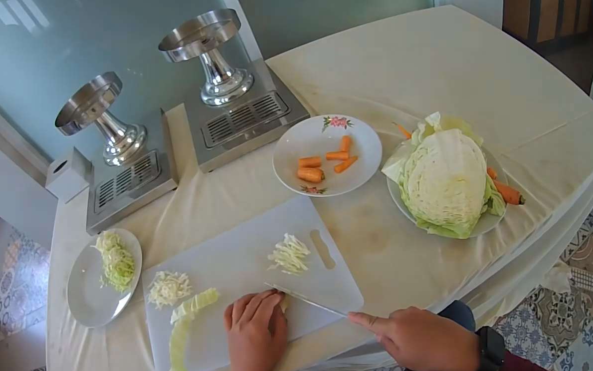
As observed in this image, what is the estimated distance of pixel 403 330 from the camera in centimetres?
29.2

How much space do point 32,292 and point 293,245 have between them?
7.557 ft

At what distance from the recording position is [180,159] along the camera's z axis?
0.697 m

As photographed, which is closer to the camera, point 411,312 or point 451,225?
point 411,312

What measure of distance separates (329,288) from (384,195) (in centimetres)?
18.3

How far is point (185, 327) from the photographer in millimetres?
416

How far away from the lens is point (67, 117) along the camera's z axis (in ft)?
2.100

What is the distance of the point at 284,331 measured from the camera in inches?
15.32

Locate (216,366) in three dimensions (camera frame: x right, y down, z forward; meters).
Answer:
(-0.115, 0.276, 0.399)

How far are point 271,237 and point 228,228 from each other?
9.5 centimetres

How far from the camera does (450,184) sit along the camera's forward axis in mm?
402

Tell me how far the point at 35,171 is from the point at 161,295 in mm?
795

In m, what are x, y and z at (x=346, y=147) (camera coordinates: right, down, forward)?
(0.096, -0.073, 0.581)

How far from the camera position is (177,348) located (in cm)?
39.6

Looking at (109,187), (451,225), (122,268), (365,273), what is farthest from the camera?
(109,187)

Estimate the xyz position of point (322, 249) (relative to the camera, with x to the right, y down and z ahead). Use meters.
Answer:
(0.043, 0.100, 0.477)

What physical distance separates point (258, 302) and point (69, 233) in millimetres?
651

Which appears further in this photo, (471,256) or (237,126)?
(237,126)

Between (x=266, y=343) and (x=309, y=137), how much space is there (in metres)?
0.399

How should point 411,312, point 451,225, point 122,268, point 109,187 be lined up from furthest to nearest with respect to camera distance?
point 109,187 → point 122,268 → point 451,225 → point 411,312

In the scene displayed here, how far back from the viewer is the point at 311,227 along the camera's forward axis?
507 millimetres

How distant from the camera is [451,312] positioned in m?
0.562

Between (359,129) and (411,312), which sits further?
(359,129)
